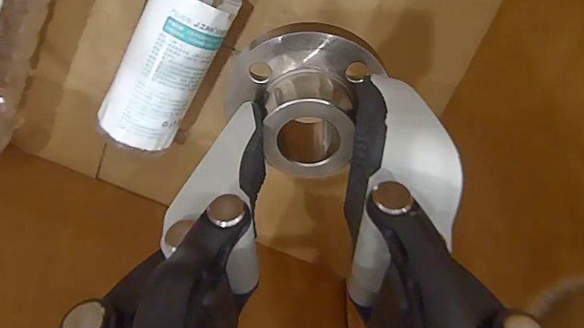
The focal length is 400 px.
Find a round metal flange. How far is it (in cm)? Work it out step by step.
Position in the image: (300, 70)
Endpoints: (271, 165), (325, 25)
Apparent size = √((325 − 271)² + (165 − 25)²) = 150 px
True size ≈ 4.8 cm
Depth = focal length × true size / apparent size = 400 × 4.8 / 150 = 12.8 cm
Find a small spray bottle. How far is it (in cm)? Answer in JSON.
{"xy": [193, 3], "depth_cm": 17.3}
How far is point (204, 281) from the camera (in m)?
0.075
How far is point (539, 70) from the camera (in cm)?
15.4
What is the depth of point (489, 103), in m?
0.182
